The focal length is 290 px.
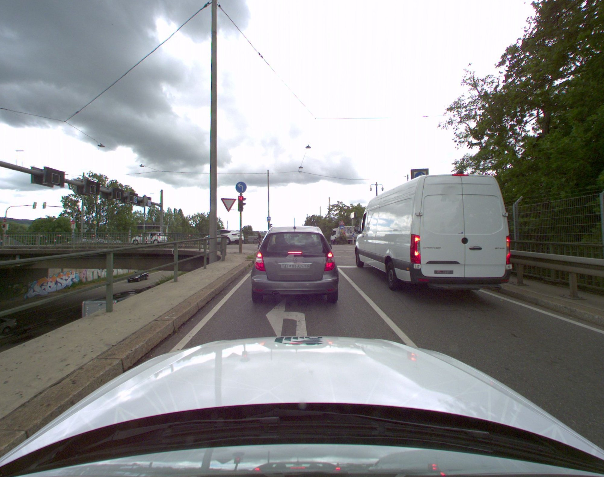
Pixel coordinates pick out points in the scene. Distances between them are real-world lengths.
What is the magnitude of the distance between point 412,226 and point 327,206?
71.4 m

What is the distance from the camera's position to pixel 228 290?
6964 millimetres

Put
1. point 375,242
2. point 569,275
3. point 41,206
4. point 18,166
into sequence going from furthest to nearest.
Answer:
point 41,206 > point 18,166 > point 375,242 > point 569,275

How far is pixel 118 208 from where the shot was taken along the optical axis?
7519 cm

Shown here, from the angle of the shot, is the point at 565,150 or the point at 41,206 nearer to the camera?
the point at 565,150

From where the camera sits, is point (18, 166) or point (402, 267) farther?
point (18, 166)

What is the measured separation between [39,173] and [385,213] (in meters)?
25.8

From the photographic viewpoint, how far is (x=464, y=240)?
549 cm

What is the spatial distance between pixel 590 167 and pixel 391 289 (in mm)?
9389

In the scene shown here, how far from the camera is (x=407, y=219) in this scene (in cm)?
625

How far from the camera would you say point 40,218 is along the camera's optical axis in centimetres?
5771

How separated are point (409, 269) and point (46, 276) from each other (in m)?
49.9

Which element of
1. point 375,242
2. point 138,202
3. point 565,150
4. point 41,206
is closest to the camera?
point 375,242

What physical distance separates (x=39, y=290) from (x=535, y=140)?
5234cm

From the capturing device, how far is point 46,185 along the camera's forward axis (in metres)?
22.3

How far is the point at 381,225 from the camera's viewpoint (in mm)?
8129

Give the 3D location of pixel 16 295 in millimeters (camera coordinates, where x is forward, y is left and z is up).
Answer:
(34808, 34635, -6761)

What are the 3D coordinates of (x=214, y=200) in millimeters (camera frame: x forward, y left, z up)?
(12031, 3669, 1551)

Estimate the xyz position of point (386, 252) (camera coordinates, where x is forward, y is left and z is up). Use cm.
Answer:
(762, -218, -36)

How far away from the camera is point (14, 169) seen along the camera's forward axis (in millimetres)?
19314

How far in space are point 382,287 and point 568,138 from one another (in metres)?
7.26

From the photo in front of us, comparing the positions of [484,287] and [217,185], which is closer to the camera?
[484,287]

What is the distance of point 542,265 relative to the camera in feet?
21.0
